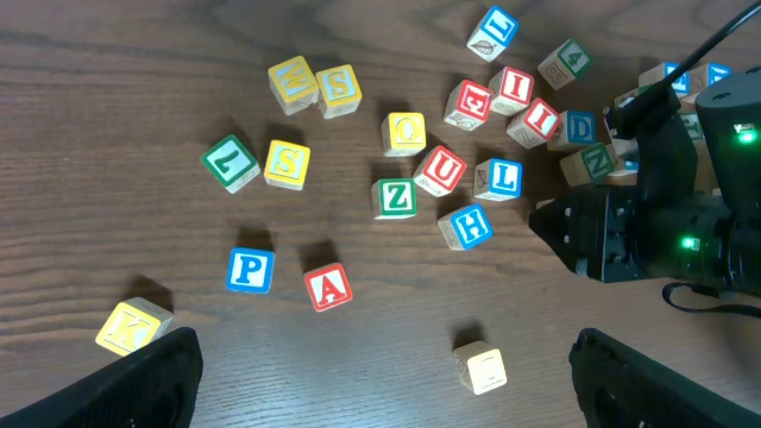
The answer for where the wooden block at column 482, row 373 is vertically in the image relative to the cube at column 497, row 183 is down.
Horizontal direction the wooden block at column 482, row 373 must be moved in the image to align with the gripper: left.
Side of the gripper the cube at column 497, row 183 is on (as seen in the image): right
